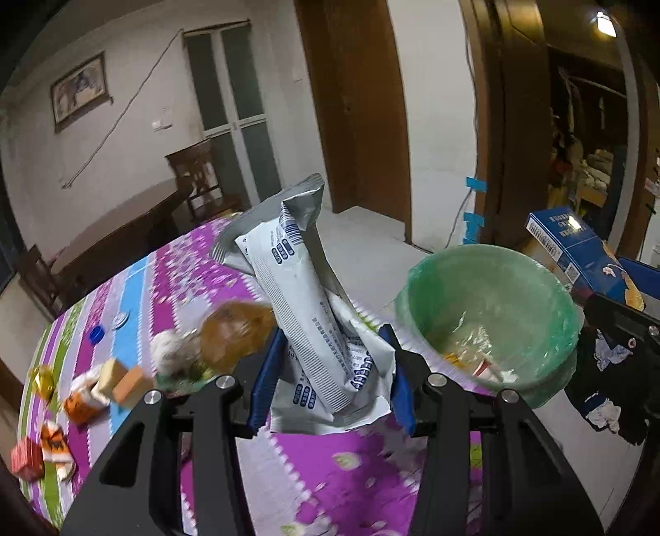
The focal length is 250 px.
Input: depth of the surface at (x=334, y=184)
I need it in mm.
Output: 2119mm
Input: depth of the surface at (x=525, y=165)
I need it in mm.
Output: 1144mm
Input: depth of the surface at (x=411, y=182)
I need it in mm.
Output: 1408mm
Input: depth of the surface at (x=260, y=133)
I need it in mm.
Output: 2141mm
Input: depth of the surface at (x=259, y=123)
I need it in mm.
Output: 2086mm
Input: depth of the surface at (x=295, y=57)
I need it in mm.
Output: 1531mm
